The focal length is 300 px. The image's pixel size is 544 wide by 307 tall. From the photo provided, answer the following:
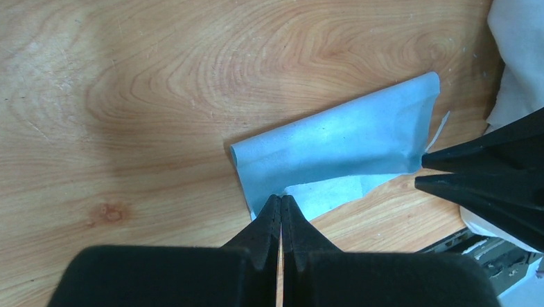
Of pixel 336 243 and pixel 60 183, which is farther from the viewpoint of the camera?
pixel 336 243

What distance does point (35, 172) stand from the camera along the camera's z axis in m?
0.11

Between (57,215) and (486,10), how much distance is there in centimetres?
26.3

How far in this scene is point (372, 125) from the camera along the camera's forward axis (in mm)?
176

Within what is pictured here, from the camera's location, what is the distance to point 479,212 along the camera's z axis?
0.571ft

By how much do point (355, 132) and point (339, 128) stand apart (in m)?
0.01

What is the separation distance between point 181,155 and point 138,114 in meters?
0.03

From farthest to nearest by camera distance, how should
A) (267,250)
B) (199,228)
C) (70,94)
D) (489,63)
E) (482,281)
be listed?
(489,63) → (199,228) → (70,94) → (267,250) → (482,281)

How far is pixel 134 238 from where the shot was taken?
0.14 metres

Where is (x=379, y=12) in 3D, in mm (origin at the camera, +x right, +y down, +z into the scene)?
(56, -74, 155)

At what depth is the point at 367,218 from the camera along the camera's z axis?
20.8 cm

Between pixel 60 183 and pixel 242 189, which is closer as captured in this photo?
pixel 60 183

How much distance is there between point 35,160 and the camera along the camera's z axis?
113 mm

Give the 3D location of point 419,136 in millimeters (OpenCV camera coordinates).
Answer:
(100, -11, 198)

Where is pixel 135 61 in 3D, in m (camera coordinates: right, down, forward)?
(-0.052, -0.035, 0.116)

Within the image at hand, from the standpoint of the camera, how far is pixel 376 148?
18.4 centimetres

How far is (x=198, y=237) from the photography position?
0.15 meters

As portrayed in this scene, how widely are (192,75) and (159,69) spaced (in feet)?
0.04

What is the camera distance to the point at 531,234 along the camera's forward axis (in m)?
0.16

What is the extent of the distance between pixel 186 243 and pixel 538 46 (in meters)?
0.23

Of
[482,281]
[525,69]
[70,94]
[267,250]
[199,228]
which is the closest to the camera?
[482,281]

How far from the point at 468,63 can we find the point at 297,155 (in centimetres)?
14.1

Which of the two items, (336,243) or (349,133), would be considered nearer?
(349,133)
